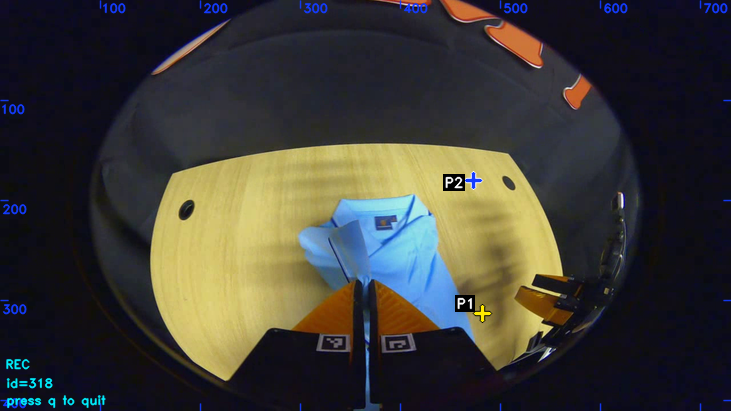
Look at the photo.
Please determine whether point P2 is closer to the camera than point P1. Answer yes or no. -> no
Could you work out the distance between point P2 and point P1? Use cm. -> 35.5 centimetres
